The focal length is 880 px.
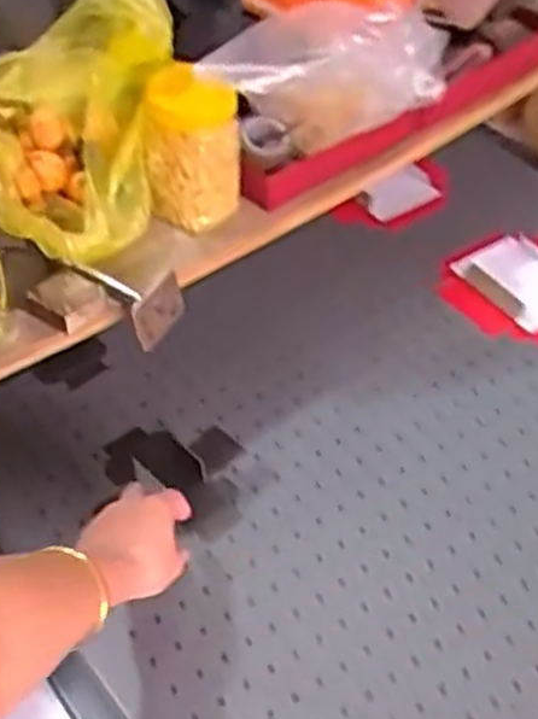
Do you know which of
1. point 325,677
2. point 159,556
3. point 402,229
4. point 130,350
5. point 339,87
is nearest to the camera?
point 159,556

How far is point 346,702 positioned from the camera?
0.667 m

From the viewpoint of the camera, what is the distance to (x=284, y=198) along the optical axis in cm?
85.4

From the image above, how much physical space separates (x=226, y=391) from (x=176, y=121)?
0.841 ft

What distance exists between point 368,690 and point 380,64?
53.3cm

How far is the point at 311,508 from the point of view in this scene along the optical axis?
2.656 feet

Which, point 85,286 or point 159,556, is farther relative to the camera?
point 85,286

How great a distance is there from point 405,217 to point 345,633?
1.934 ft

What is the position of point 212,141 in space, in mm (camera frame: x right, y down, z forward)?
(-48, -169, 780)

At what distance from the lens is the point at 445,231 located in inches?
45.92

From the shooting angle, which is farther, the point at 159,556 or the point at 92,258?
the point at 92,258

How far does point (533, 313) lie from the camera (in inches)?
39.71

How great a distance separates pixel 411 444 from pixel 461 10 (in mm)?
385

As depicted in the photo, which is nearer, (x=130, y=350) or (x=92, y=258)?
(x=92, y=258)

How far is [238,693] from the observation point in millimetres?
666

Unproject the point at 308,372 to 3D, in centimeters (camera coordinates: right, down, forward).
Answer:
(4.0, 1.8, 96.0)

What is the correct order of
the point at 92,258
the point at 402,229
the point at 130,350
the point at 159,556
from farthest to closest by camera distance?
the point at 402,229, the point at 130,350, the point at 92,258, the point at 159,556

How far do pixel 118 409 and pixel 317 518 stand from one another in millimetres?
248

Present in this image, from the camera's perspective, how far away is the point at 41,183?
2.677 ft

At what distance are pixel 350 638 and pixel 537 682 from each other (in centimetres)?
15.1

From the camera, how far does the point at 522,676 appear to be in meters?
0.681

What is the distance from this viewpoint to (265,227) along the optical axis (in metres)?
0.840

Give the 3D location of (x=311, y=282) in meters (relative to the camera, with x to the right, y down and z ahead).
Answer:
(0.050, -0.085, 1.126)
